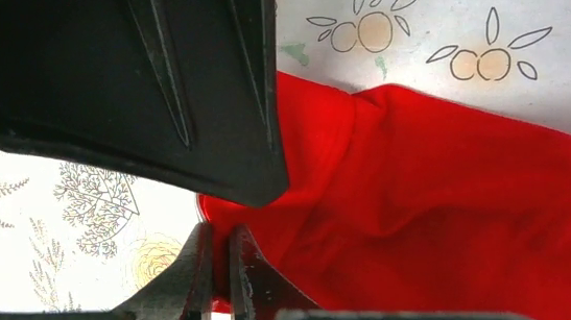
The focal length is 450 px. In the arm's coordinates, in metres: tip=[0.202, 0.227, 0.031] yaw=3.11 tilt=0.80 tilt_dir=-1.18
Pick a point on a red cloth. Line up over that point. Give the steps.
Red cloth: at (452, 210)
Going straight down, the gripper lands at: (251, 214)
Offset right in the image ≈ 0.069 m
Offset up in the image ≈ 0.010 m
Image right, in the arm's axes = (cos(yaw), sin(yaw)) = (cos(3.11), sin(3.11)) = (-1.000, 0.032)
Image up, in the arm's axes = (-sin(yaw), cos(yaw)) = (-0.032, -1.000)
Move = offset right * image right + offset up * image up = 0.069 * (-1.000, 0.032) + 0.010 * (-0.032, -1.000) = (-0.069, -0.008) m
Goal = tip + move = (0.202, 0.227) + (-0.069, -0.008) = (0.133, 0.219) m
Length of the move = sqrt((-0.069)^2 + (-0.008)^2) = 0.069 m
Lined up already (within 0.02 m)? 0.069 >= 0.02, so no
